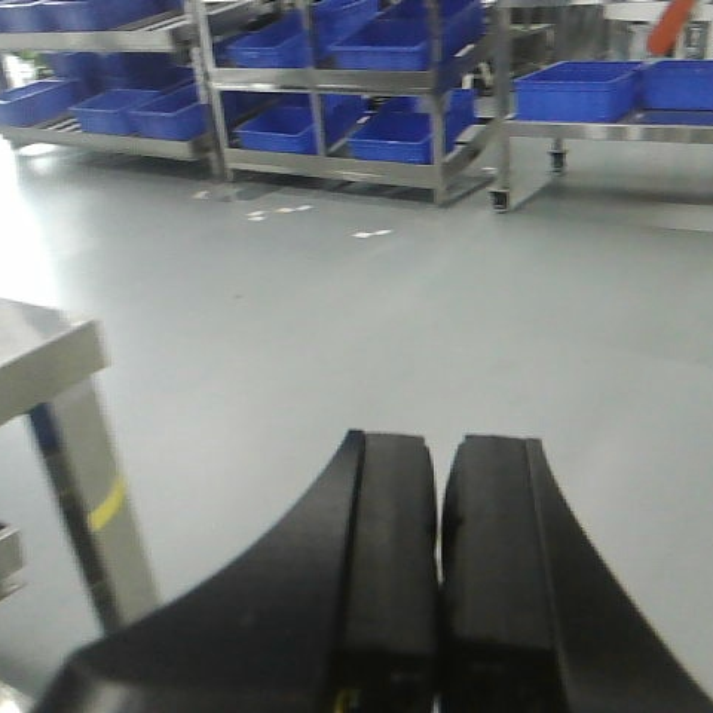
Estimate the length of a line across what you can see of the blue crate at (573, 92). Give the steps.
Actual span ≈ 45.8 cm
Endpoints: (517, 92), (637, 92)
Span in pixels = 637 - 517 = 120 px
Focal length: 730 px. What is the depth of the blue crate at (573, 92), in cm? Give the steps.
Depth = focal length · actual span / span in pixels = 730 · 45.8 / 120 = 278.6 cm
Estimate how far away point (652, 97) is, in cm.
290.8
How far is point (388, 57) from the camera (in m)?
3.023
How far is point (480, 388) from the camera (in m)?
1.842
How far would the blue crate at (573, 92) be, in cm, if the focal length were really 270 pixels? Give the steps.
Depth = focal length · actual span / span in pixels = 270 · 45.8 / 120 = 103.0 cm
